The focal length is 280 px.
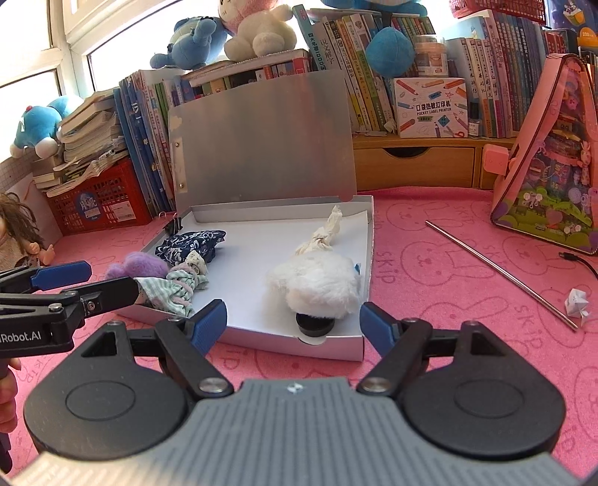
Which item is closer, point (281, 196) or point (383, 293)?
point (383, 293)

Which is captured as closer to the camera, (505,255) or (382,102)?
(505,255)

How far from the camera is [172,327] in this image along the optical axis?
8.5 centimetres

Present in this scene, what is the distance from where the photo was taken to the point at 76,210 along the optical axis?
0.537m

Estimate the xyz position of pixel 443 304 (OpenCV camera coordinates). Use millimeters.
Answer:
(138, 62, 229)

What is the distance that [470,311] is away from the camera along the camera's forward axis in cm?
21.3

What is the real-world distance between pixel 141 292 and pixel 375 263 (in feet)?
0.812

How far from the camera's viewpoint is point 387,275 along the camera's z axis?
0.279 m

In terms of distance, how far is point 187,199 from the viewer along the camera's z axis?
1.506ft

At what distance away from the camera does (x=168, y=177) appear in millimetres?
485

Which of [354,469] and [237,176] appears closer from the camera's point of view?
[354,469]

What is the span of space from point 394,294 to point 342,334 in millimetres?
74

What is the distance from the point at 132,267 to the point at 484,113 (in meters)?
0.527

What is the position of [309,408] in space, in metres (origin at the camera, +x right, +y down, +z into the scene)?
(0.003, 0.035, 0.049)

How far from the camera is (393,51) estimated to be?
0.320 metres

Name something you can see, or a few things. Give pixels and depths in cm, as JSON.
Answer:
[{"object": "twisted white cloth", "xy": [325, 231], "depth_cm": 31.4}, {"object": "white fluffy toy", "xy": [317, 284], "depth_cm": 21.2}]

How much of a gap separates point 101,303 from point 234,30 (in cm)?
53.4

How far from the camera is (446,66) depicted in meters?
0.324
